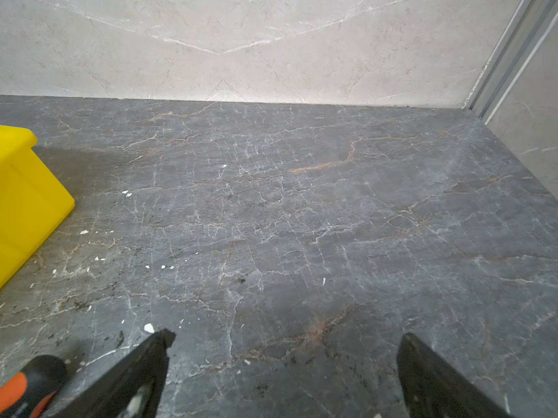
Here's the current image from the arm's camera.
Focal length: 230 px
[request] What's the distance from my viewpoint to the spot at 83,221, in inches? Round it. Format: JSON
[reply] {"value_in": 9}
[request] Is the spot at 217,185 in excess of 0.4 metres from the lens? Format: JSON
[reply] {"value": false}
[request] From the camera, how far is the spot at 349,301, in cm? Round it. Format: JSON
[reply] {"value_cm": 18}
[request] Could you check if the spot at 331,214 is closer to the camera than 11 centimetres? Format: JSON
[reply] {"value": false}
